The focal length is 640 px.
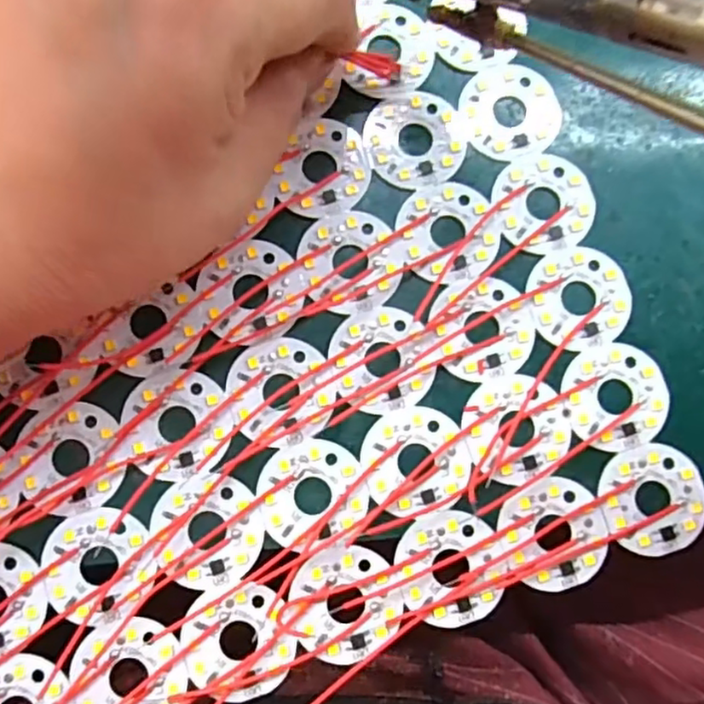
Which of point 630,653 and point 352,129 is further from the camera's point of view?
point 630,653

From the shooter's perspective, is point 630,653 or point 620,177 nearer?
point 620,177

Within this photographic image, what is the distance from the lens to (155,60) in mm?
113

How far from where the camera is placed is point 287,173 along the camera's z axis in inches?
7.64

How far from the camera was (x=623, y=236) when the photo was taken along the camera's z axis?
198 mm

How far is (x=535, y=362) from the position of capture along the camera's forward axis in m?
0.188

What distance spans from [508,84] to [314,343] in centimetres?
10.2

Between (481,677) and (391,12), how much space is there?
25.2cm

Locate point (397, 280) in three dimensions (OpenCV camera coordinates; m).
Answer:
(0.014, -0.021, 0.191)

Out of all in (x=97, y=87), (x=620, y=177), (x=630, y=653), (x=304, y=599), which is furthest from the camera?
(x=630, y=653)

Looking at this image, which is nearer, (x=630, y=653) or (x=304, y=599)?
(x=304, y=599)

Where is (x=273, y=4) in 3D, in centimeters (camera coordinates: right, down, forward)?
(-1.5, -6.8, 12.6)

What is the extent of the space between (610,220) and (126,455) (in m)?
0.161

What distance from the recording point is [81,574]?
17.8 cm

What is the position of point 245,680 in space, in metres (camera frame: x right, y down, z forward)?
(-0.029, 0.089, 0.174)

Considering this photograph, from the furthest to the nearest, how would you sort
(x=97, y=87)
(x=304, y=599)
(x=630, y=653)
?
(x=630, y=653) > (x=304, y=599) > (x=97, y=87)

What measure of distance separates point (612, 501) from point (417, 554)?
2.29 inches

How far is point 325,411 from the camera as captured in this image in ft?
0.605

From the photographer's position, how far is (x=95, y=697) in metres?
0.173

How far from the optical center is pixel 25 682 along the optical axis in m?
0.173

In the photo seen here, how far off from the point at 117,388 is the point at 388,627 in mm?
102

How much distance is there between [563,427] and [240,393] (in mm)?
94

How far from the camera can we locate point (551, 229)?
19.4 centimetres
